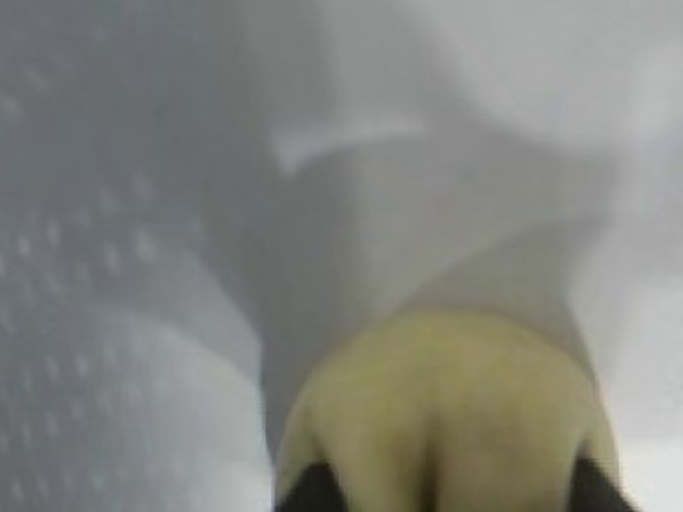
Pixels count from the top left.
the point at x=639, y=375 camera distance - 0.140 m
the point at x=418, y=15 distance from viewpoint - 0.132 m
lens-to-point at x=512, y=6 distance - 0.127 m
